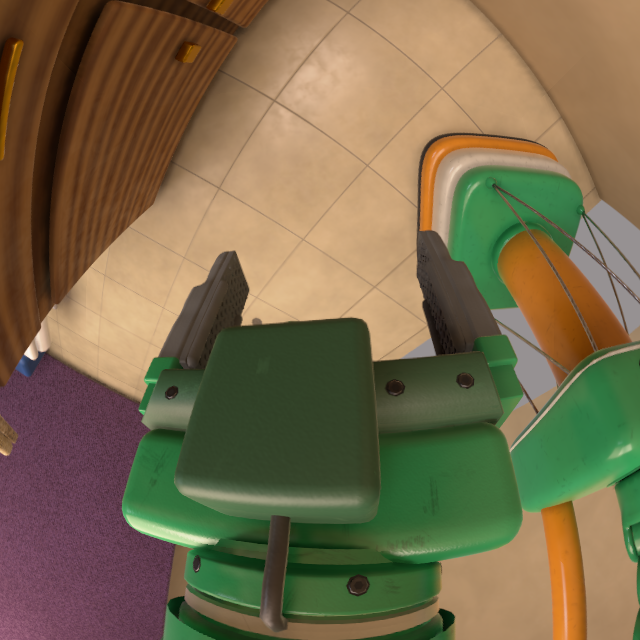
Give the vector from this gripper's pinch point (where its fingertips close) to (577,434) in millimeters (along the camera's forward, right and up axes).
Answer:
(69, 279, -157)

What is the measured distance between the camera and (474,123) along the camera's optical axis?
0.656 metres

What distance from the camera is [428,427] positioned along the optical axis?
0.061 metres

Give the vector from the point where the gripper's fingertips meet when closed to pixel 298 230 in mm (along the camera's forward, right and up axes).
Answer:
(804, -75, 266)

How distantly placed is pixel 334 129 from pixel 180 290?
870 mm

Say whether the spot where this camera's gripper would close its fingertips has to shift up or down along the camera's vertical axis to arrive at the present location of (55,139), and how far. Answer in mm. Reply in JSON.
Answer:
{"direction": "up", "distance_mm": 226}

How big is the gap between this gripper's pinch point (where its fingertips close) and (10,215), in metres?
0.398

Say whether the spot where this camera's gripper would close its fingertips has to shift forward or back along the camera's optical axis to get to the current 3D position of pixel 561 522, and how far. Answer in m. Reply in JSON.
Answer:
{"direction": "forward", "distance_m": 0.089}

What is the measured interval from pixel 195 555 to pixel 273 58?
0.915m

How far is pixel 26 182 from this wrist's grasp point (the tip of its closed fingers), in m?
0.390

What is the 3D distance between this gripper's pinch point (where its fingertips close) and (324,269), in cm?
92.5

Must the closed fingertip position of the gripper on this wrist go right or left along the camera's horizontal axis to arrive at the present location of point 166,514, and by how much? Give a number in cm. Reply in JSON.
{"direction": "left", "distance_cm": 3.8}

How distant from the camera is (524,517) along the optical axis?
132.6 centimetres

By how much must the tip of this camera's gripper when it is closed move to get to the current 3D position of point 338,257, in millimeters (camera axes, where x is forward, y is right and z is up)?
(873, 61, 188)

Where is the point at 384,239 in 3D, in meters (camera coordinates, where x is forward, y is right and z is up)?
(0.967, 0.218, 0.272)

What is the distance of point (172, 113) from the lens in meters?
0.507

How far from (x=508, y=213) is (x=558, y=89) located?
47.1 cm

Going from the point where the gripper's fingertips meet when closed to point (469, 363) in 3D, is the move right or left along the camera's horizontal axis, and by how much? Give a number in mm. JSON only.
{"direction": "right", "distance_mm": 34}

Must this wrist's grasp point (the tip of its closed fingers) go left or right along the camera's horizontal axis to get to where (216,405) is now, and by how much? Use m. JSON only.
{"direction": "left", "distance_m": 0.021}

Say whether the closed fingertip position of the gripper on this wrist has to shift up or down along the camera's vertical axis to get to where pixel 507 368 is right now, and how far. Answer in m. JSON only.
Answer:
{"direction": "down", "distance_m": 0.046}
